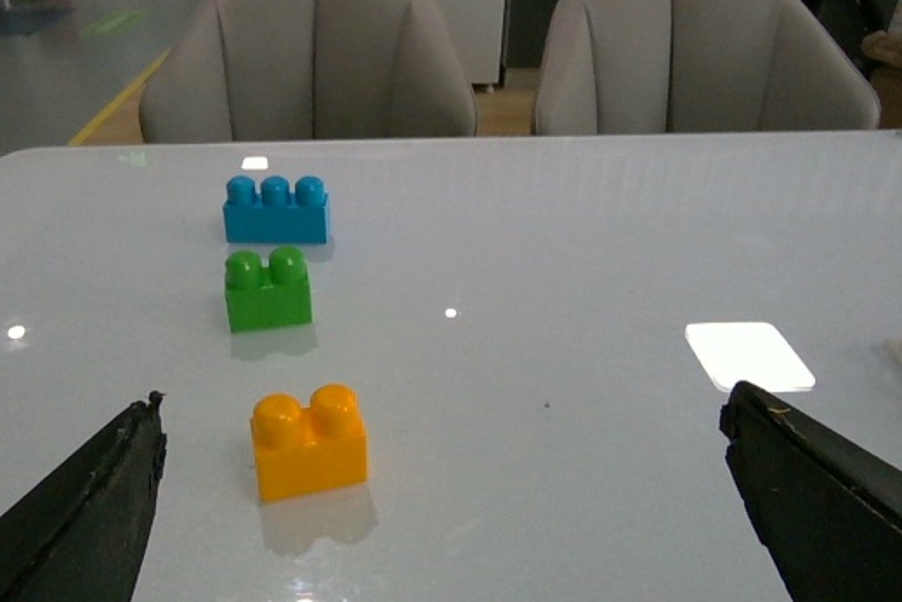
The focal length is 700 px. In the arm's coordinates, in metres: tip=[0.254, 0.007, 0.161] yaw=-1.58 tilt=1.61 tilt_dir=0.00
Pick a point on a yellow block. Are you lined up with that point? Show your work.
Yellow block: at (309, 443)
Spot straight below the gripper: below the image
Gap right in the image: about -0.031 m
Gap up in the image: about 0.207 m
Image right, in the arm's axes = (cos(yaw), sin(yaw)) = (cos(-1.58), sin(-1.58)) = (-0.009, -1.000)
Image up, in the arm's axes = (-sin(yaw), cos(yaw)) = (1.000, -0.009)
Move = gap right * image right + gap up * image up = -0.031 * (-0.009, -1.000) + 0.207 * (1.000, -0.009) = (0.207, 0.029) m
Target = tip + move = (0.254, 0.007) + (0.207, 0.029) = (0.461, 0.036) m
Distance to move = sqrt(0.207^2 + 0.029^2) = 0.209 m
Lined up (within 0.02 m)? 0.209 >= 0.02, so no
